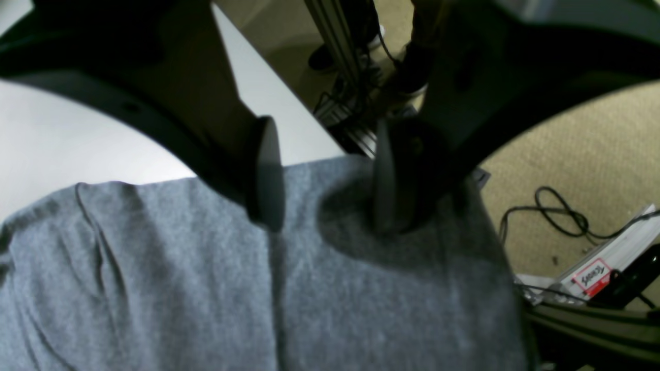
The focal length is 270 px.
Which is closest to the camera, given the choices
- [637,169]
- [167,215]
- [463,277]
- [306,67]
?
[463,277]

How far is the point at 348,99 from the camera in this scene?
2.891 ft

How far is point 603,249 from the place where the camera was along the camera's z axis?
24.71 inches

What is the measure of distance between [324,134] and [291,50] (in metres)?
1.072

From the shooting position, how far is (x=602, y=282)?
60.5 cm

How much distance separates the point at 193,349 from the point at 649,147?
1.100m

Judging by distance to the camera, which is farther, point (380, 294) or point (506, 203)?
point (506, 203)

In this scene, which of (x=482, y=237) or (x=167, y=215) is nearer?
(x=482, y=237)

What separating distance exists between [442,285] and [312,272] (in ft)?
0.176

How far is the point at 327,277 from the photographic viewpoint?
4.76 inches

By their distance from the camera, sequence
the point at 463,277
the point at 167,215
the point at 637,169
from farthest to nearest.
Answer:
the point at 637,169 > the point at 167,215 > the point at 463,277

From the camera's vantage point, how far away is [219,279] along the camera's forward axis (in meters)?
0.137

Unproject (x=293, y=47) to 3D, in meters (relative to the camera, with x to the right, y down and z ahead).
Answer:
(-0.145, -0.535, 1.079)

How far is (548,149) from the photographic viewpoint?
2.601 feet

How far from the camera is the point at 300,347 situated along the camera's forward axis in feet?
0.384

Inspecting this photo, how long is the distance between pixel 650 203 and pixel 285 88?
990 mm

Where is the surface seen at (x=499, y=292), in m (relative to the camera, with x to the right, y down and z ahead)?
(0.061, 0.039, 0.102)

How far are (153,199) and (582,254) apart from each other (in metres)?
0.924

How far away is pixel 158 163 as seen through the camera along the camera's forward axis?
7.12 inches

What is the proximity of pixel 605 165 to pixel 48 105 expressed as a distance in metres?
1.103

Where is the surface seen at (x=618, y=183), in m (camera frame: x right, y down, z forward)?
(0.748, -0.005, 0.720)

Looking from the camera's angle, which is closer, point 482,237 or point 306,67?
point 482,237

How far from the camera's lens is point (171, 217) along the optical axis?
0.157m
